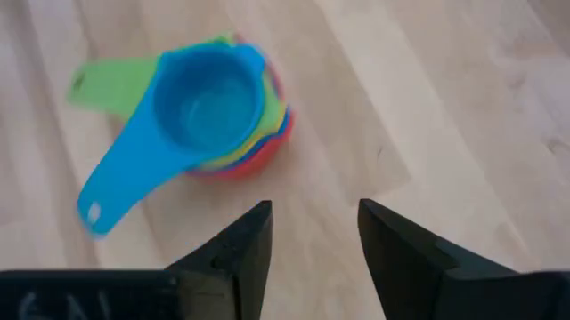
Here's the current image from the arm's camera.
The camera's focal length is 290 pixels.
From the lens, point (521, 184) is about 19.7 cm away.
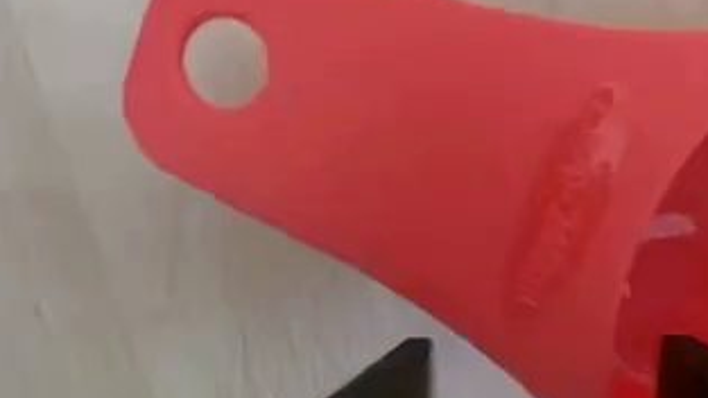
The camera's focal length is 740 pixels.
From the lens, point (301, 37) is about 8.5 cm away.
